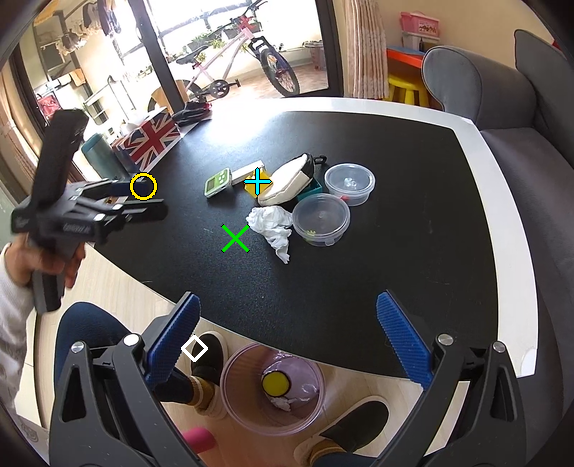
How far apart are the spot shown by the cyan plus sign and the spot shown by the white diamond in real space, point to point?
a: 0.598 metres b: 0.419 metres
a
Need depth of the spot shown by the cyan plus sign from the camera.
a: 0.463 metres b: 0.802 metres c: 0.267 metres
c
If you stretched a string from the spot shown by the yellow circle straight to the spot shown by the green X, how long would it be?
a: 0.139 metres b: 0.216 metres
a
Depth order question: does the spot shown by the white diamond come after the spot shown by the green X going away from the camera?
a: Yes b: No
a
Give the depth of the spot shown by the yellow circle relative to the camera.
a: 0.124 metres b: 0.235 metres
b
